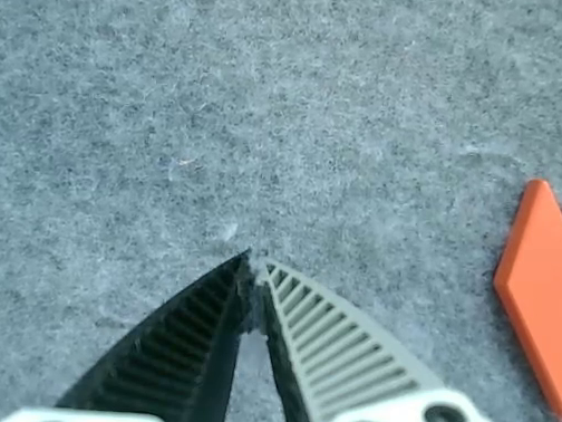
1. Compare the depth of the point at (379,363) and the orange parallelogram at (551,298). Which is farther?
orange parallelogram at (551,298)
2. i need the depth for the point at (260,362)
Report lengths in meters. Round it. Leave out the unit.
0.16
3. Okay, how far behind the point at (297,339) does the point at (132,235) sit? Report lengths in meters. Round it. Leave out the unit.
0.06
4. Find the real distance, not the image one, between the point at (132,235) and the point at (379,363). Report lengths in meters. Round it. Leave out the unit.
0.09
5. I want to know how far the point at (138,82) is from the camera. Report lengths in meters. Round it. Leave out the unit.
0.16
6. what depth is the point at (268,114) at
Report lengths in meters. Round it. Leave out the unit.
0.16
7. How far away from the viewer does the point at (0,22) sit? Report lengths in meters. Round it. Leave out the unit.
0.16
